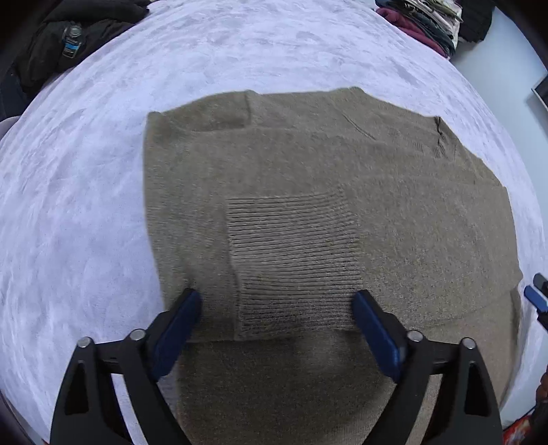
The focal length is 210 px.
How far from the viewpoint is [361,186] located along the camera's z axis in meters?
0.137

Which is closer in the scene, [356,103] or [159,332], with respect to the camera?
[159,332]

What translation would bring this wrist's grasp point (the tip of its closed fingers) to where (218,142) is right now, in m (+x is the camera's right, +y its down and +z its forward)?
(-0.040, -0.099, 0.005)

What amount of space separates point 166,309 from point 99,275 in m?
0.059

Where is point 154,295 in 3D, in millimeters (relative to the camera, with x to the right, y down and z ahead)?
(-70, 36, 105)

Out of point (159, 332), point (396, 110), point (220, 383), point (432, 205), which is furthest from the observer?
point (396, 110)

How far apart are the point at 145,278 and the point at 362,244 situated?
13.4 cm

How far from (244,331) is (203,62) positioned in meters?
0.256

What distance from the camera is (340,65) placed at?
0.191 m

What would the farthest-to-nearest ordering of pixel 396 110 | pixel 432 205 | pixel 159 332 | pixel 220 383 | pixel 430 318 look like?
pixel 396 110 → pixel 432 205 → pixel 430 318 → pixel 220 383 → pixel 159 332

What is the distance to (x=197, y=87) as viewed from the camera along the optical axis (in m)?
0.156

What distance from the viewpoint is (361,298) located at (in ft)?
0.331

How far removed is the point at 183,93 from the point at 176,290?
0.561ft

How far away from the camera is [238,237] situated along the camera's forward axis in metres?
0.116

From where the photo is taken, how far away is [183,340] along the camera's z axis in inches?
3.22

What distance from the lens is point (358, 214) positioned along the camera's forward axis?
0.130m

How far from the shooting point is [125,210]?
0.117 meters

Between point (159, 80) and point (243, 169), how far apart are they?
160 mm

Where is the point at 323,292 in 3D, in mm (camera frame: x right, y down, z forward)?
(26, 32, 112)

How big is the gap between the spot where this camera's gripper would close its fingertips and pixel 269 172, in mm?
74

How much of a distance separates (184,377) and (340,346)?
0.295 feet

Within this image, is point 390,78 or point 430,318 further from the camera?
point 390,78

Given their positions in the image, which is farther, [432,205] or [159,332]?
[432,205]

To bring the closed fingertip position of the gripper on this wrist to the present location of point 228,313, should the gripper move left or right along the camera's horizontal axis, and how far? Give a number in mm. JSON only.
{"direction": "left", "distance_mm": 24}

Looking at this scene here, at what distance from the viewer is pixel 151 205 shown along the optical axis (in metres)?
0.109

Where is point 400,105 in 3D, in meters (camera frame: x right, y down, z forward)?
(0.146, -0.149, 0.182)

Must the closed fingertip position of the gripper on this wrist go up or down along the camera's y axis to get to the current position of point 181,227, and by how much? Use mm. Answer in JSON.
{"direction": "up", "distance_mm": 38}
